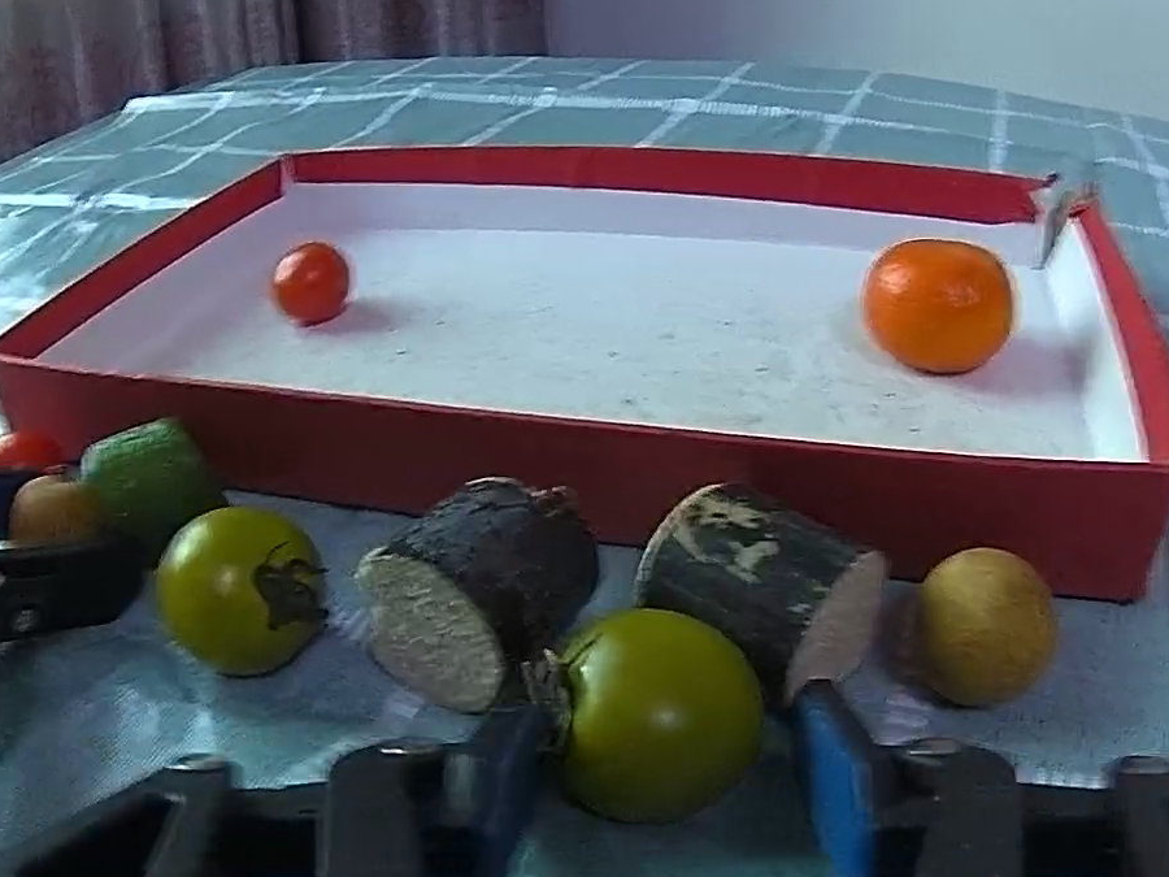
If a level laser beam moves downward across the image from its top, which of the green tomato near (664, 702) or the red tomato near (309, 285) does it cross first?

The red tomato.

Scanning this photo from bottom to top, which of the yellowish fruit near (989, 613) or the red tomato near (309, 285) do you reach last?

The red tomato.

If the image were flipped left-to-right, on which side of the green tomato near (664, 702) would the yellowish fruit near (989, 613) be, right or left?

Left.

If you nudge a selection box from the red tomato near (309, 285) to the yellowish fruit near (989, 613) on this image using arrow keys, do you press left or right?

Right.

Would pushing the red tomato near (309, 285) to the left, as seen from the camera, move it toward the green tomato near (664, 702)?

No.

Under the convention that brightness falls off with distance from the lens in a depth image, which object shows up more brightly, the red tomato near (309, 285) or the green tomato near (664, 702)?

The green tomato.

